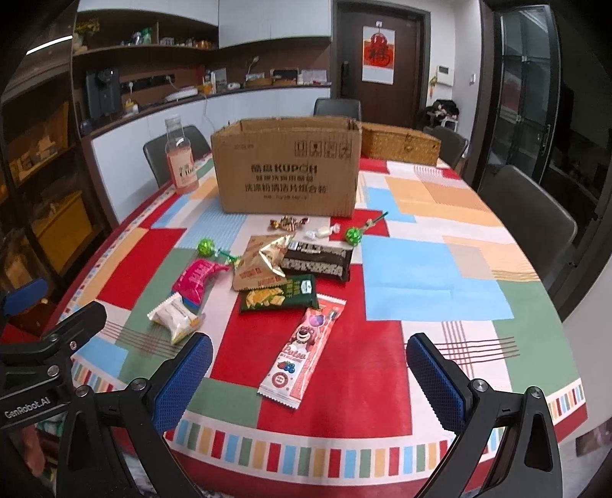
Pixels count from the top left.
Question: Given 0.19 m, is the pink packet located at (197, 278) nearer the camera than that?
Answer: no

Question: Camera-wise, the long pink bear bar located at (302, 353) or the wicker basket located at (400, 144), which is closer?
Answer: long pink bear bar

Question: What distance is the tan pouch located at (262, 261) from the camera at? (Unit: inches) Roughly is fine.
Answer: 10

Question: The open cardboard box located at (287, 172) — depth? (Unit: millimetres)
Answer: 343

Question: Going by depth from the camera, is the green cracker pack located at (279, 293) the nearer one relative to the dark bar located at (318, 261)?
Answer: yes

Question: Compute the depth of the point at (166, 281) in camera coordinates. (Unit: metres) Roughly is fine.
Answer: 0.29

